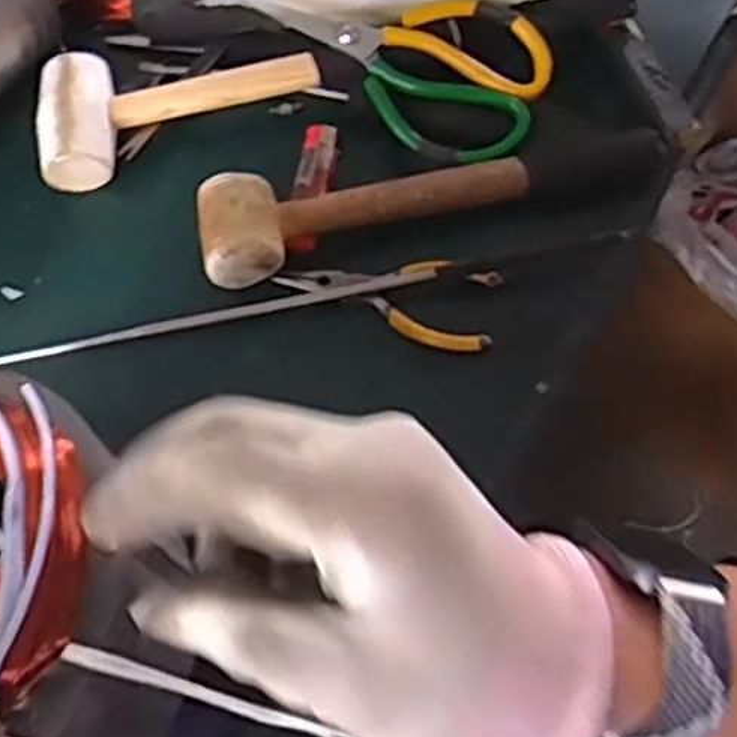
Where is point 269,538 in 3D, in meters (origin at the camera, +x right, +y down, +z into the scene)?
(-0.025, 0.041, 0.245)

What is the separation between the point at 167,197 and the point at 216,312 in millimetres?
86

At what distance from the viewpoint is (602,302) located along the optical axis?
0.535 metres

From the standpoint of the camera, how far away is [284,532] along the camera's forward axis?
0.244 meters

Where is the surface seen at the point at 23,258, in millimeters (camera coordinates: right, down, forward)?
(-207, -67, 552)

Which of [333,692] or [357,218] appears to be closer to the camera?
[333,692]

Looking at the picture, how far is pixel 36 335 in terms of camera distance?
0.527 metres

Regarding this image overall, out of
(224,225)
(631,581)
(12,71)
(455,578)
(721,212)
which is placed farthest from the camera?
(721,212)

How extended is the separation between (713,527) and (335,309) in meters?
0.816

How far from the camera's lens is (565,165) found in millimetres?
590

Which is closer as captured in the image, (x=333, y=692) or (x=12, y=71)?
(x=333, y=692)

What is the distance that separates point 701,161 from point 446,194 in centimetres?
81.4

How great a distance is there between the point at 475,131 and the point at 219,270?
172 millimetres

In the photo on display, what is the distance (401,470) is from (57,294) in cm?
34.4

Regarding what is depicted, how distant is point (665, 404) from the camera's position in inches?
44.58

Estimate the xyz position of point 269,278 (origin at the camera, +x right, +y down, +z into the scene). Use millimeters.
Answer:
(-55, -51, 511)

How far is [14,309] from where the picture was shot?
0.537 metres

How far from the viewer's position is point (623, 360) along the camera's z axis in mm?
1110

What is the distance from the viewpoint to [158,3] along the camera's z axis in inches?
22.94

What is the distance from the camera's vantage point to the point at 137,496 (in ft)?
0.815

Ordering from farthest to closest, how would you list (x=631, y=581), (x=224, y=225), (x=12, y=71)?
(x=12, y=71)
(x=224, y=225)
(x=631, y=581)

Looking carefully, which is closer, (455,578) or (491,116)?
(455,578)

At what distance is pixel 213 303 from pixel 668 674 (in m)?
0.314
